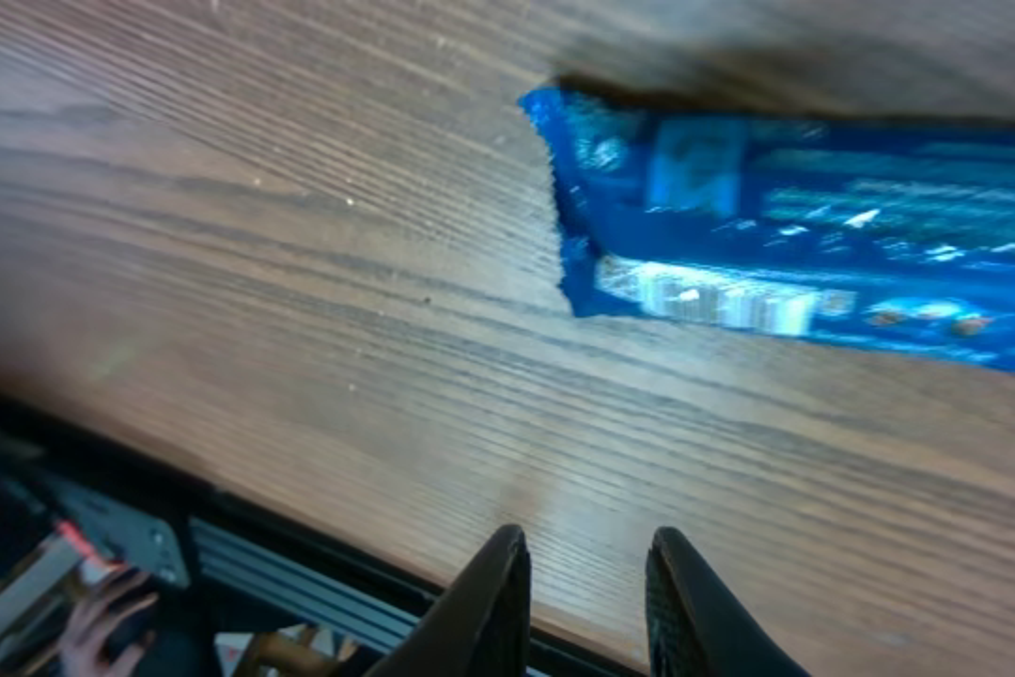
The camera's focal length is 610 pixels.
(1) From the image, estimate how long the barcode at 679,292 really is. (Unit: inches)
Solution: That's around 2 inches.
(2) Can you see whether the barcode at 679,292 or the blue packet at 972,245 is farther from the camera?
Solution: The barcode.
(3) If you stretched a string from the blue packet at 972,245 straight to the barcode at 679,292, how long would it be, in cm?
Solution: The distance is about 6 centimetres.
